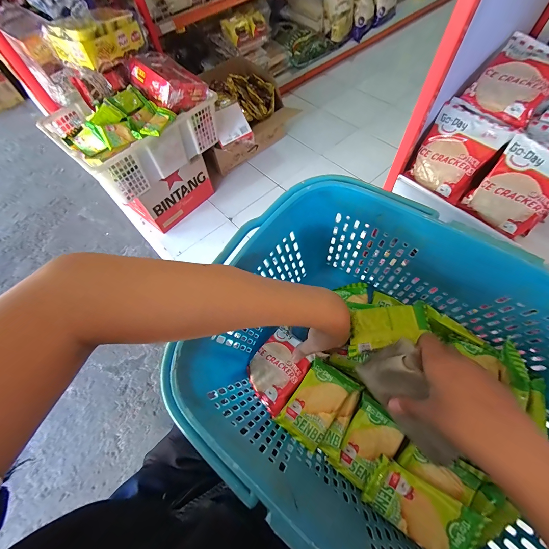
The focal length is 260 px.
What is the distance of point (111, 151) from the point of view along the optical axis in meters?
0.78

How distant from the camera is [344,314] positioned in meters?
0.26

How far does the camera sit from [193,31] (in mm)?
1379

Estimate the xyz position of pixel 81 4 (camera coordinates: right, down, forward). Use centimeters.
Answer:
(-55.9, -78.3, 76.1)

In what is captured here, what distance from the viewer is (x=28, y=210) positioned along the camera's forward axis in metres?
1.66

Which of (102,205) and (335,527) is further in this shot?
(102,205)

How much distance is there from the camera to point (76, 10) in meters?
0.76

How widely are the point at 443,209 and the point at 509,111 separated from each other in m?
0.13

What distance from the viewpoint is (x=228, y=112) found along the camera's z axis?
102.2 centimetres

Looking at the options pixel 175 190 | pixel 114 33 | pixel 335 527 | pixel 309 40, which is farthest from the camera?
pixel 309 40

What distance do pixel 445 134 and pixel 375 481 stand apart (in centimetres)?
43.3

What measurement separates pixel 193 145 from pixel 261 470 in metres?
0.99

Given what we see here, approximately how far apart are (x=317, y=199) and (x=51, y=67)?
3.380 ft

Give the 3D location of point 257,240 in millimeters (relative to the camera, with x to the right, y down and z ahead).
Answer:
(-17, -34, 266)

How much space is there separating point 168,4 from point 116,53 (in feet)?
1.86

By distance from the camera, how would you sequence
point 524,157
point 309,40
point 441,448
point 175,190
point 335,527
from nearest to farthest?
point 335,527
point 441,448
point 524,157
point 175,190
point 309,40

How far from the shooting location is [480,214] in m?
0.36

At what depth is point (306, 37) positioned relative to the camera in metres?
1.59

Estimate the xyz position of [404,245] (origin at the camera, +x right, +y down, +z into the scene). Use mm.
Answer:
(143, -32, 289)

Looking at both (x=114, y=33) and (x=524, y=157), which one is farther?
(x=114, y=33)

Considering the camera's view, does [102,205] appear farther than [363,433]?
Yes

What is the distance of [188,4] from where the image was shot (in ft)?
3.65

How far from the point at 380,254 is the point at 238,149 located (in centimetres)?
115.8
